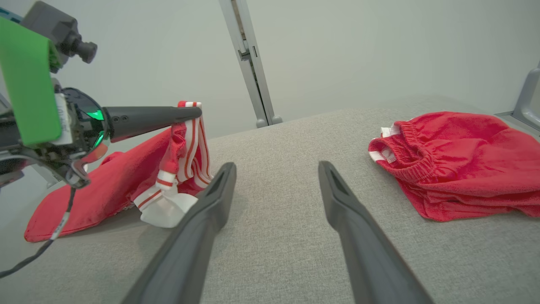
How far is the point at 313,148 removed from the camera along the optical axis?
363 millimetres

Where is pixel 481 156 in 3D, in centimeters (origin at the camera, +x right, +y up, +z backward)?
(24.4, -0.6, -22.9)

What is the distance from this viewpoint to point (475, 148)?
0.237 metres

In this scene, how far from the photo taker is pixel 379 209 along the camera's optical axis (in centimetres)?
23.8

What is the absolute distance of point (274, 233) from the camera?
0.805ft

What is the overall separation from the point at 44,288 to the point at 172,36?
71.3cm

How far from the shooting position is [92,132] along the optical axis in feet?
0.461

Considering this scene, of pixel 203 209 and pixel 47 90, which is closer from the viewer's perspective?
pixel 203 209

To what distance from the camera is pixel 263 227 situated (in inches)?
10.00

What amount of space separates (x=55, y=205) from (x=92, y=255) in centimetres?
20.3

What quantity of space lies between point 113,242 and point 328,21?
0.777 m

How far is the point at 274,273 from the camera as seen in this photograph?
212 millimetres

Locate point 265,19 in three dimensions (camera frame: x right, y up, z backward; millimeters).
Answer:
(-13, 423, -661)

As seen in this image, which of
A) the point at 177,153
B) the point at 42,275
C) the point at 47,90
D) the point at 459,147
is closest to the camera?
the point at 47,90

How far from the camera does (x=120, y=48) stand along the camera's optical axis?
0.702m

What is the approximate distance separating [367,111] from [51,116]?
18.43 inches

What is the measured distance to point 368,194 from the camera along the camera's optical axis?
0.257m

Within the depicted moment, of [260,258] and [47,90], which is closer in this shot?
[47,90]

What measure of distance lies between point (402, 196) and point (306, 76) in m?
0.607

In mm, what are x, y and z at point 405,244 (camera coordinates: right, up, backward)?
(135, -93, -203)

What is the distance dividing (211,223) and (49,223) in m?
0.487

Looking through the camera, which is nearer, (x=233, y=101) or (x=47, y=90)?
(x=47, y=90)

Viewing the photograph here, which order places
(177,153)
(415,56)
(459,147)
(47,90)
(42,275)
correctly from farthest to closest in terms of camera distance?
(415,56) → (42,275) → (459,147) → (177,153) → (47,90)
